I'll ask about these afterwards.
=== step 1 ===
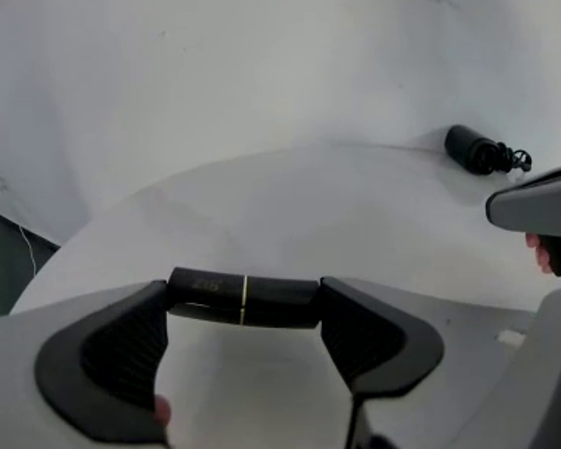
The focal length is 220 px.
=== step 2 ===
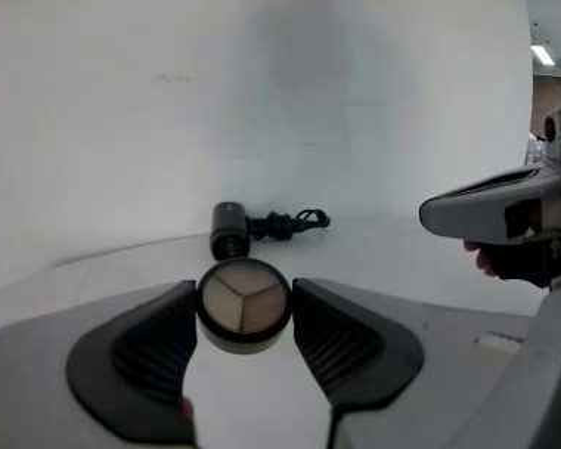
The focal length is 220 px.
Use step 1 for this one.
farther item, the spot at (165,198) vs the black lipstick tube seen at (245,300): the spot at (165,198)
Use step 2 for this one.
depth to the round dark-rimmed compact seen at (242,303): 10.3 centimetres
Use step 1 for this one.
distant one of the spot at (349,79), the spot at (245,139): the spot at (245,139)
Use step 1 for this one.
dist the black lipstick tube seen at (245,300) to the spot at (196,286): 2.5 centimetres
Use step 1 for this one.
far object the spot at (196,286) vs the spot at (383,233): the spot at (383,233)
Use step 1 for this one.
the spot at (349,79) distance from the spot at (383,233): 32.7 centimetres
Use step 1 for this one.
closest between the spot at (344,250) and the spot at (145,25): the spot at (344,250)
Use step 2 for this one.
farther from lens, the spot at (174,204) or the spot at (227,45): the spot at (174,204)
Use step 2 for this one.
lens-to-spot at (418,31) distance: 41.2 centimetres
